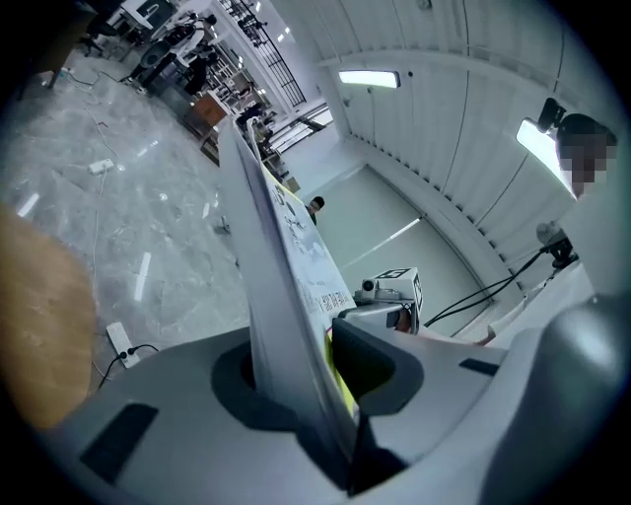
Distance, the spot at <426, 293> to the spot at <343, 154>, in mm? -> Approximately 3224 millimetres.
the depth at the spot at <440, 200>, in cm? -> Approximately 186.2 centimetres.
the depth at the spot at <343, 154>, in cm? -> Approximately 304.5 centimetres.
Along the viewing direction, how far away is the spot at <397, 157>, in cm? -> Approximately 230.9 centimetres.
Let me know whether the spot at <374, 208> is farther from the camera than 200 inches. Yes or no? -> No.
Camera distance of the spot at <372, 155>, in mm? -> Approximately 2626 millimetres.
